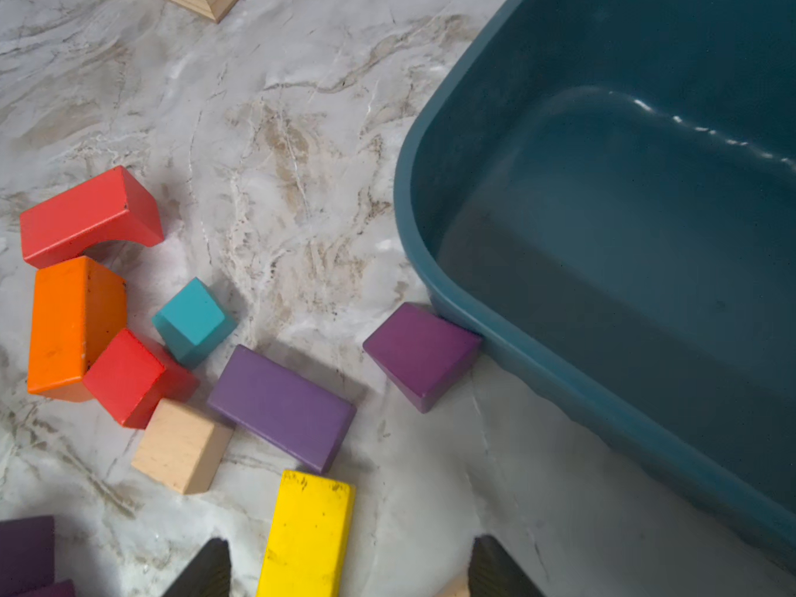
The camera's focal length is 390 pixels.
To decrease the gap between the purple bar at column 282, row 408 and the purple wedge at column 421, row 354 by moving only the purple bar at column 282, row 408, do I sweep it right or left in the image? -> right
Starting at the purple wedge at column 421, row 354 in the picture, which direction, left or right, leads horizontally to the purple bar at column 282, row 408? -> left
